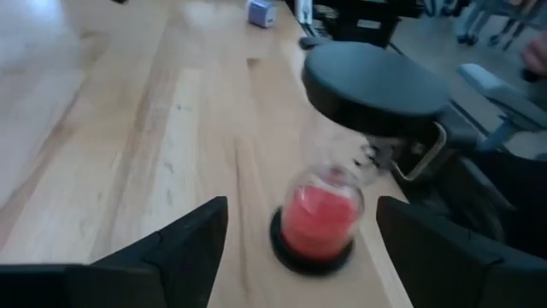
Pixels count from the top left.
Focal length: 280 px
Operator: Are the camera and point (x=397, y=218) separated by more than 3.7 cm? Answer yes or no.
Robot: Yes.
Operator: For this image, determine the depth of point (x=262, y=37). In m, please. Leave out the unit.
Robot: 0.359
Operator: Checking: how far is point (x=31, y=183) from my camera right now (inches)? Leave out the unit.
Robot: 5.9
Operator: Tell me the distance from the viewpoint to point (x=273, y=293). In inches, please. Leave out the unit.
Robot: 5.0
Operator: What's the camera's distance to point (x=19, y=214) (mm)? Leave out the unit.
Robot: 136
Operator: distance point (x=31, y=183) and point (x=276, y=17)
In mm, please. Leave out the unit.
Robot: 388
